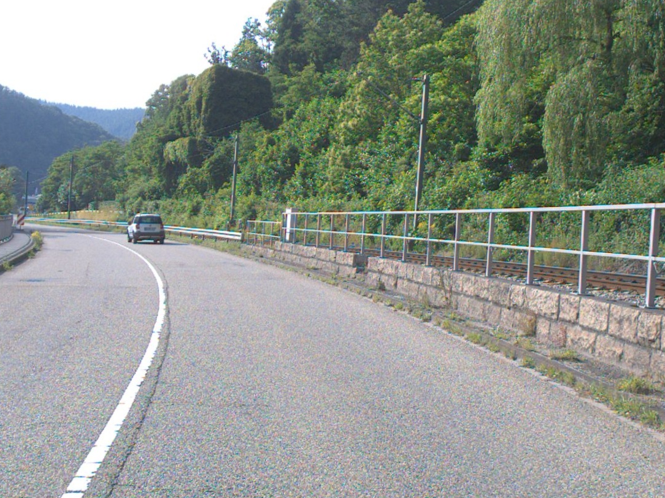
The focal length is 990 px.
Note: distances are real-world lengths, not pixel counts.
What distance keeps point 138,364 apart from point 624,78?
91.6 feet

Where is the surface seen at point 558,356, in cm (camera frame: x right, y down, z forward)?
(245, 111, 1081)

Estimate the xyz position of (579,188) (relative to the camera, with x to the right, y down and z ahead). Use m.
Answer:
(8.78, -2.04, 35.39)

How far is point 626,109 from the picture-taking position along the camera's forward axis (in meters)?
36.1

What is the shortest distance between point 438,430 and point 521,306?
627 cm

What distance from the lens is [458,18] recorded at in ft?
181

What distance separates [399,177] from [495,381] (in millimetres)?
41026

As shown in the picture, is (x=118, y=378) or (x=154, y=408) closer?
(x=154, y=408)

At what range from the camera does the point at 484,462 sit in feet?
21.4

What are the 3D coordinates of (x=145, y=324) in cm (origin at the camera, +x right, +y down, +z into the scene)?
(-280, 109, 1480)

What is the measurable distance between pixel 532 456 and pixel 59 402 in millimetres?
4124

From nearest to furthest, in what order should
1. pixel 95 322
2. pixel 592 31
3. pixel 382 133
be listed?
pixel 95 322 < pixel 592 31 < pixel 382 133

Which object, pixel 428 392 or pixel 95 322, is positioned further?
pixel 95 322

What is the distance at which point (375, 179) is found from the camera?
2321 inches

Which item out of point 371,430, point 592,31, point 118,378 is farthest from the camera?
point 592,31

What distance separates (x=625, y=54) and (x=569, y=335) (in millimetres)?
25339

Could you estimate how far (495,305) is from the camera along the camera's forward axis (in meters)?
15.1

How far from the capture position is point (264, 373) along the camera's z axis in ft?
33.8

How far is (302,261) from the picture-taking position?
33014 millimetres

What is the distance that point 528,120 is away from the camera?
42.5 m

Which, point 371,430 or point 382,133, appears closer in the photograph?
point 371,430

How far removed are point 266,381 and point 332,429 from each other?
7.67 ft

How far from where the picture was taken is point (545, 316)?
1293 centimetres
